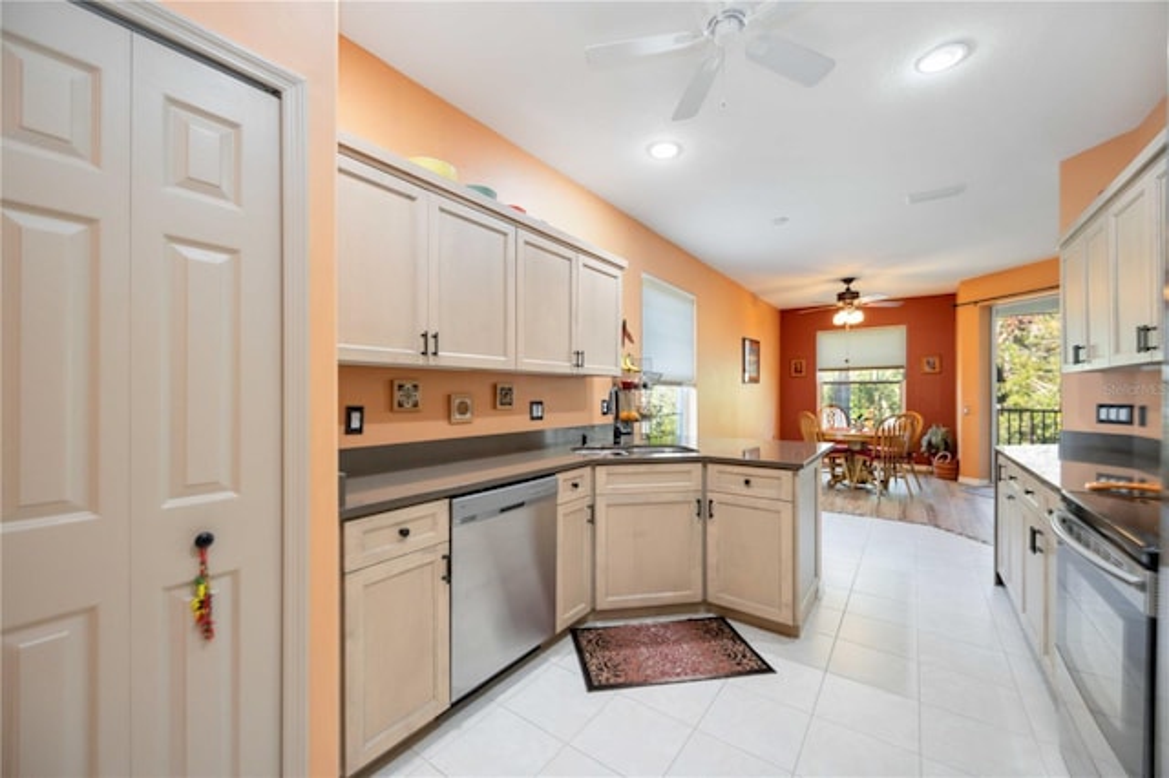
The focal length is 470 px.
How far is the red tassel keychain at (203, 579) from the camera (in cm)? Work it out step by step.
Edge pixels: (203, 531), (203, 638)
Real span ≈ 24.2 cm
Apparent span = 638 - 531 = 107 px
Depth = focal length · real span / apparent span = 470 · 24.2 / 107 = 106.3 cm
